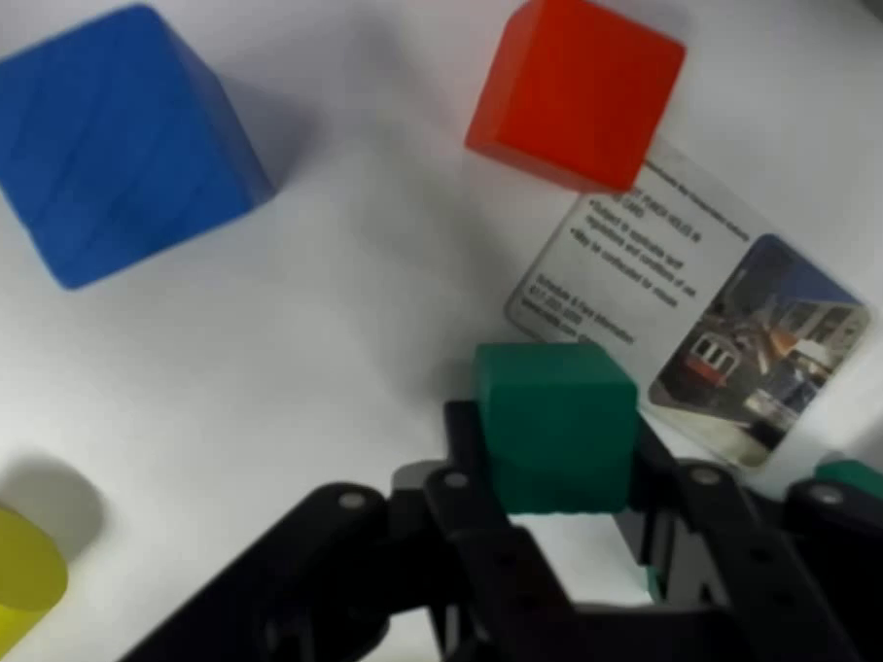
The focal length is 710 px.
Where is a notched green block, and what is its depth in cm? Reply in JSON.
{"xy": [556, 392], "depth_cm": 14.0}
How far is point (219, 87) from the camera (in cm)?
14.1
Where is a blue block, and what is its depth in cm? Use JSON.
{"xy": [98, 120], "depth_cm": 9.6}
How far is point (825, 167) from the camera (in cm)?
17.0
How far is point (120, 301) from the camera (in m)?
0.16
